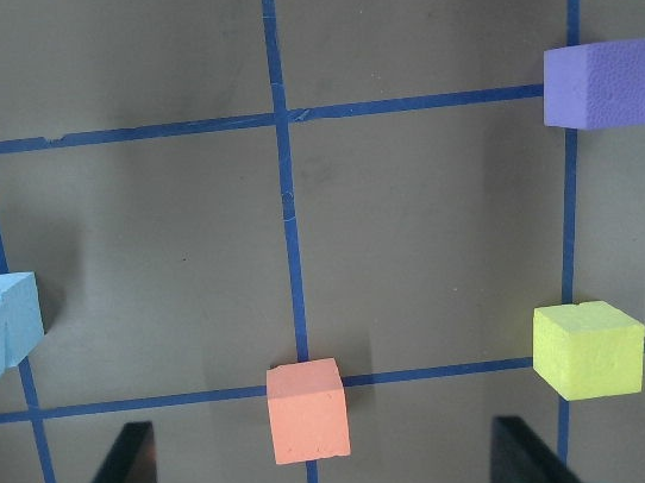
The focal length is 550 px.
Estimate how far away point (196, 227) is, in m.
0.46
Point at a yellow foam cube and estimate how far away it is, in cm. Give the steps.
Location: (587, 344)
Edge pixels: (589, 302), (589, 397)
Apparent size = 397 − 302 = 95 px
Physical size ≈ 8.1 cm
Depth = focal length × physical size ÷ apparent size = 550 × 8.1 ÷ 95 = 46.9 cm
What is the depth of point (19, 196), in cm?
45.5
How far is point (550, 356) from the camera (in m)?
0.46
